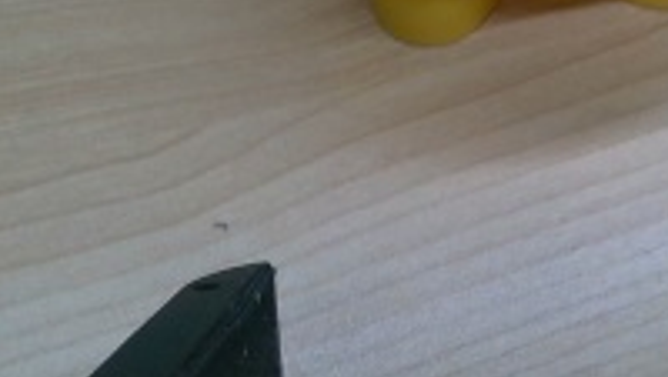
> Estimate depth: the spot at pixel 652,78. (Unit: cm) Number only.
16.5
> Could you estimate how far the spot at pixel 352,225 is from the camera in cm? Number only.
14.8
> distance the spot at pixel 258,238 and the spot at pixel 352,225
(Unit: cm) Number only.
1.9
> Q: distance between the spot at pixel 385,38 and the spot at pixel 652,78 in cm? Number only.
6.4
> Taking depth into account, what's the distance between the spot at pixel 242,8 and the spot at pixel 105,308 in cm? Number only.
8.1
> Estimate how far from the lens the spot at pixel 242,8 is. (Unit: cm) Number only.
18.5
> Does the gap between the lens and the spot at pixel 385,38 exceed 10 cm? Yes or no?
yes
> How far does the spot at pixel 78,95 lie from the point of view of this shot in cm? Number only.
17.2
